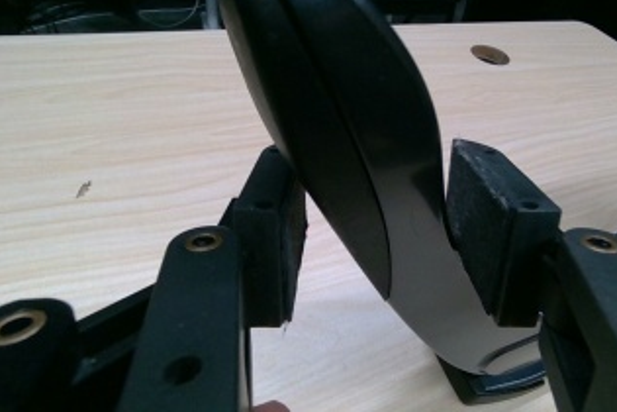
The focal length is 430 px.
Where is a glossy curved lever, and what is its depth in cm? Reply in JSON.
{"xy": [332, 73], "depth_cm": 6.8}
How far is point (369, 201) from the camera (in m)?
0.084
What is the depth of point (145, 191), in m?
0.293
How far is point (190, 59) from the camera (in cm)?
41.6
